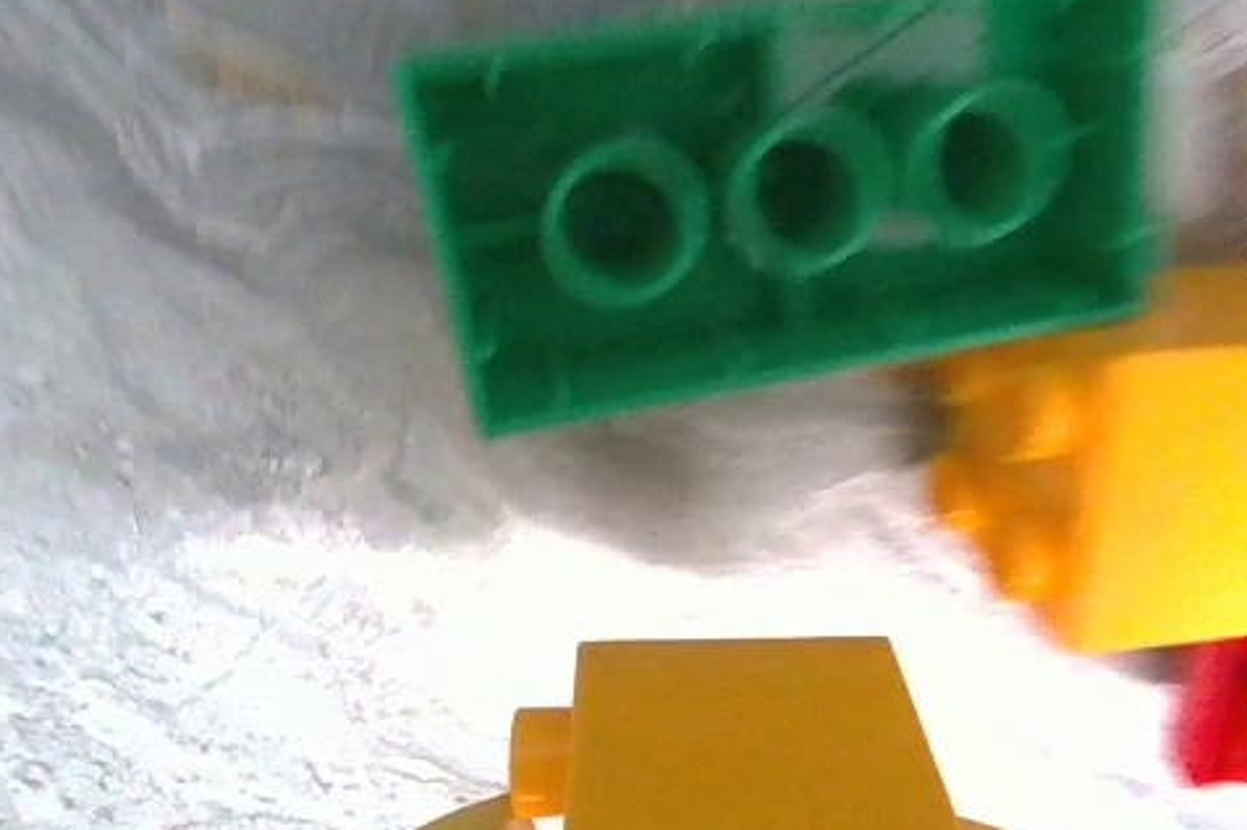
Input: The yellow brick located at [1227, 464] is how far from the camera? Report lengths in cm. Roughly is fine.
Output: about 10 centimeters
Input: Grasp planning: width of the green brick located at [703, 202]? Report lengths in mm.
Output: about 31 millimeters
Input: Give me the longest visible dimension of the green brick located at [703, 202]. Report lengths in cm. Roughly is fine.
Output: about 6 centimeters
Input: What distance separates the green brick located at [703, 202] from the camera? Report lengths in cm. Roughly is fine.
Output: about 9 centimeters
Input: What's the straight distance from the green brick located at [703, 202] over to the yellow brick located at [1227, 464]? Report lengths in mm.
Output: about 55 millimeters
